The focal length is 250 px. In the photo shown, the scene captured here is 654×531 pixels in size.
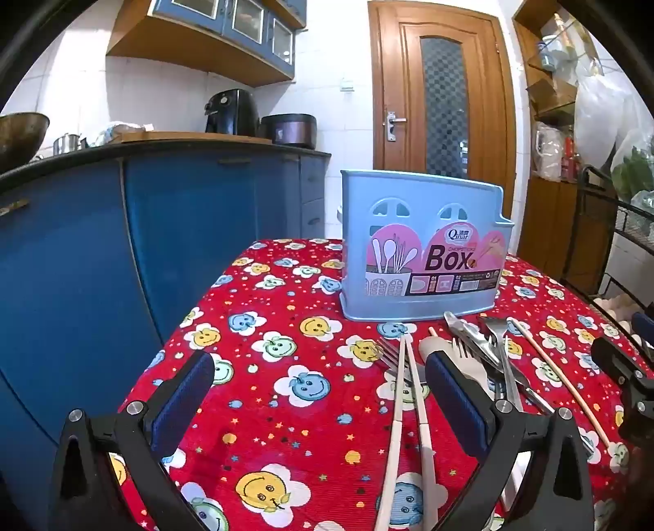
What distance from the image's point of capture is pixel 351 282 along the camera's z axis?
0.238 meters

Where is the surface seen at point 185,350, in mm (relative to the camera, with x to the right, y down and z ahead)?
(-125, 65, 200)

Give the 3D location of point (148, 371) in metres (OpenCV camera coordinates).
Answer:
(-0.150, 0.081, 0.170)

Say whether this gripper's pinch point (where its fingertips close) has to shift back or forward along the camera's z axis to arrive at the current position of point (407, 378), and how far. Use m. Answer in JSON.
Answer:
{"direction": "forward", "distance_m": 0.039}

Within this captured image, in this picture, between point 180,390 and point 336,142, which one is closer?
point 180,390

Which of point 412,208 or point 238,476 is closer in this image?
point 238,476

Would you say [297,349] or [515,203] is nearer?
[297,349]

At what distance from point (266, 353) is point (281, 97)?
1.683 metres

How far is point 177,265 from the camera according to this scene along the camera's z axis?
0.536 metres

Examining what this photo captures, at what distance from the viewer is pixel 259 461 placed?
113 millimetres

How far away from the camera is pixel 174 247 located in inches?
20.46

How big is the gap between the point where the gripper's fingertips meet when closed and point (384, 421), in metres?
0.070

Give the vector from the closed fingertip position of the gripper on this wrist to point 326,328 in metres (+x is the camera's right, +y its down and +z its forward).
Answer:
(0.005, 0.013, 0.106)

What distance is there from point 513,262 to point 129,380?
0.850 m

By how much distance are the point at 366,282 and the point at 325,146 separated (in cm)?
141.9

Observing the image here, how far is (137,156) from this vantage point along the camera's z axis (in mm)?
360

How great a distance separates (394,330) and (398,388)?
7.7 centimetres

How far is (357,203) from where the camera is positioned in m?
0.203

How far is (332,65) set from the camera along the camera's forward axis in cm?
114.2

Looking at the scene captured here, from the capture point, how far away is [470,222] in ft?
0.667

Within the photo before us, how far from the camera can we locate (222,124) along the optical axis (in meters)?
0.845

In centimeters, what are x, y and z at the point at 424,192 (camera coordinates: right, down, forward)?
(8.6, -7.2, 19.2)

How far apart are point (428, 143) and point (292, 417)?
1483 mm

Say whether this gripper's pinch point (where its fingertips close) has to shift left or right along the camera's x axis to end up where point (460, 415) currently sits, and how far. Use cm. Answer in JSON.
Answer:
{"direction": "right", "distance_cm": 5.0}

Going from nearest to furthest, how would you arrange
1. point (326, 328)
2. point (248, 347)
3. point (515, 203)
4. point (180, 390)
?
point (180, 390), point (248, 347), point (326, 328), point (515, 203)

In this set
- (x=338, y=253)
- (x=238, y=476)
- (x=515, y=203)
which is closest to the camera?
(x=238, y=476)

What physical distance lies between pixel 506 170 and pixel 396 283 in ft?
4.765
